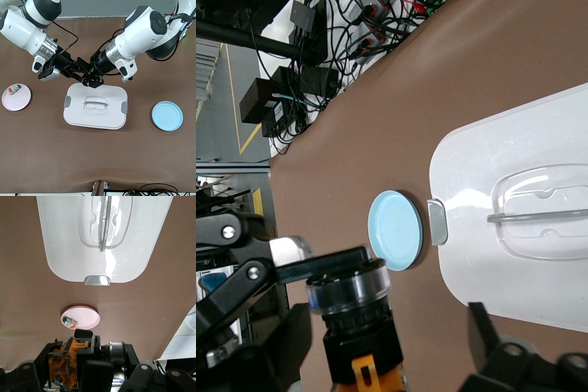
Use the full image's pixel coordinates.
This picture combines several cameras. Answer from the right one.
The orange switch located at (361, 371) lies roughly 0.05 m from the fingertips.
